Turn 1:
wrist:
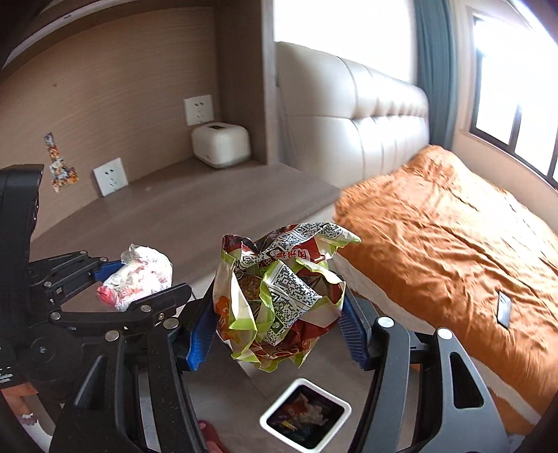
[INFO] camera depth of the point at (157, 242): 30.0 cm
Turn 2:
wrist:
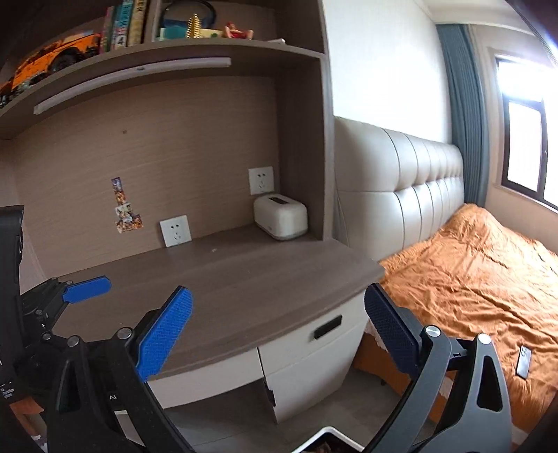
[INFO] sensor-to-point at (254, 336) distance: 30.9 cm
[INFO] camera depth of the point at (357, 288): 39.8 cm
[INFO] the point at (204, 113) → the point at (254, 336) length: 56.8 cm
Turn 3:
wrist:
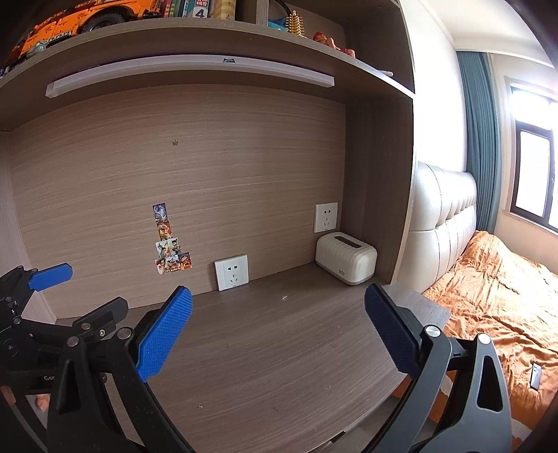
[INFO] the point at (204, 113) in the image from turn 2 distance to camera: 52.2 cm
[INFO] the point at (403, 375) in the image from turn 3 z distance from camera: 26.2 cm
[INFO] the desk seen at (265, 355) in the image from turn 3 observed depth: 33.9 cm
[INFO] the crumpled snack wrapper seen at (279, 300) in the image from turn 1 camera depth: 9.0 cm
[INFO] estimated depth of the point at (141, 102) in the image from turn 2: 41.7 cm
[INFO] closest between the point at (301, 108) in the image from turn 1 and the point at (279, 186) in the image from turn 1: The point at (279, 186) in the image from turn 1
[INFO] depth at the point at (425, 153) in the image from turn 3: 87.4 cm
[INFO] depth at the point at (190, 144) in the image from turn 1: 56.4 cm
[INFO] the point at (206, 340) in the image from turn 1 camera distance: 8.2 cm
